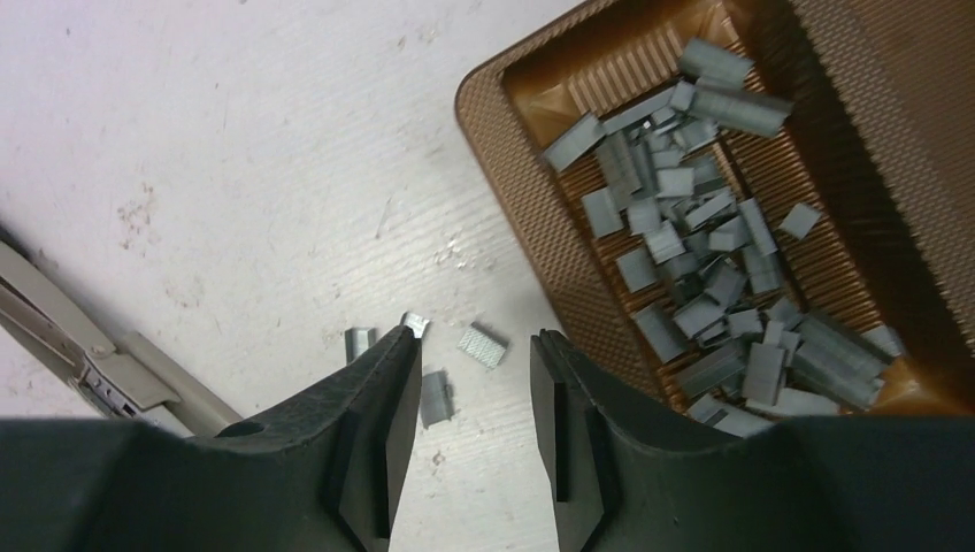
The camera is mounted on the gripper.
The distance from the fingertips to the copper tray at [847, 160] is 14.6 cm.
